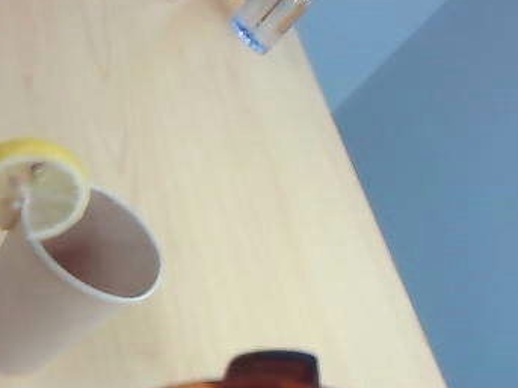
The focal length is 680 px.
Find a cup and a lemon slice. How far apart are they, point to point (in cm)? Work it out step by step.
Cup: at (46, 293), depth ≈ 32.5 cm
Lemon slice: at (37, 172), depth ≈ 32.2 cm
Offset in the image plane ≈ 5.7 cm
Depth offset = 32.5 - 32.2 = 0.3 cm
Straight-line distance = √(offset in the image plane² + depth offset²) = √(5.7² + 0.3²) = 5.7 cm
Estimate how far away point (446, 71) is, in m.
2.393
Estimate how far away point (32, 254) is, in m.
0.316
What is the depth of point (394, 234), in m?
2.298
